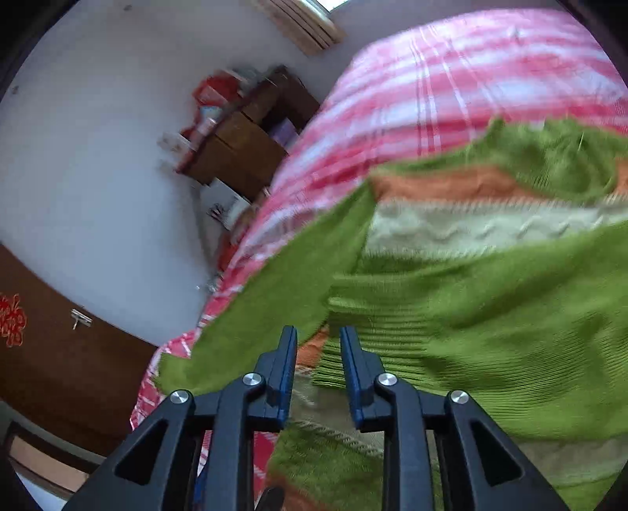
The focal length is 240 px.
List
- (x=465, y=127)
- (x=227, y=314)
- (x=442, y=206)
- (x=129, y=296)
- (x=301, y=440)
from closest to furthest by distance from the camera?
(x=301, y=440) < (x=442, y=206) < (x=465, y=127) < (x=227, y=314) < (x=129, y=296)

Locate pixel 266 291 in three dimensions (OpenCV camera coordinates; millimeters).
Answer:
(-48, 20, 224)

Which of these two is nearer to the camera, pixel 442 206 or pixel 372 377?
pixel 372 377

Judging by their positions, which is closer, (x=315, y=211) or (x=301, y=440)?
(x=301, y=440)

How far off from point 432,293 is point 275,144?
1587 mm

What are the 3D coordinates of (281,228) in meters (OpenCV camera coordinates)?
(-0.039, -0.046, 0.261)

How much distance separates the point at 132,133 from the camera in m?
1.14

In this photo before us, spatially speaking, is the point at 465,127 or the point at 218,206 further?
the point at 218,206

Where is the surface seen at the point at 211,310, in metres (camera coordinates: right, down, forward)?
(-0.151, 0.057, 0.321)

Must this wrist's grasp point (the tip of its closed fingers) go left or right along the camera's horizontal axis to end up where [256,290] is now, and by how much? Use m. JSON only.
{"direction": "left", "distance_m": 0.061}

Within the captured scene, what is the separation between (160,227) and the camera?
1377 millimetres

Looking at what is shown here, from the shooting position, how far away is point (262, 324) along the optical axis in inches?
8.05

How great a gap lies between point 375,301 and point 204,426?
0.12 meters

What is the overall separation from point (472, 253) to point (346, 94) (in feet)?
1.67

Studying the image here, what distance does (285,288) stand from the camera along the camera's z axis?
0.21 m

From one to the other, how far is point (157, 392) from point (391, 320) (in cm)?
42.5

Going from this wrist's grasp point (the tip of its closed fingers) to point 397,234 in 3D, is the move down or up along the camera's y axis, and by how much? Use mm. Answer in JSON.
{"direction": "up", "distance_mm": 61}

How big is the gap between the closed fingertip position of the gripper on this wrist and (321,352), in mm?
28

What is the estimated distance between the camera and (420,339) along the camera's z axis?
0.398ft

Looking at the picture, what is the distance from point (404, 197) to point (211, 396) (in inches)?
6.72

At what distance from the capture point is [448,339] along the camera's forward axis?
11.1 centimetres

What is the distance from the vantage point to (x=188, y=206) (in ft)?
5.02

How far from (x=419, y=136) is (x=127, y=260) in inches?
65.08

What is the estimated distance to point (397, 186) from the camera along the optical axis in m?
0.18

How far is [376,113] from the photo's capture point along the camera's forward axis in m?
0.29

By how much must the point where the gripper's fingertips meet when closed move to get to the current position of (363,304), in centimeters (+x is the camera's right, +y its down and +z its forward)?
(2.8, -1.5, 2.2)

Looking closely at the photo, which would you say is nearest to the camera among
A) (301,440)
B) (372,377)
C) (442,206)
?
(372,377)
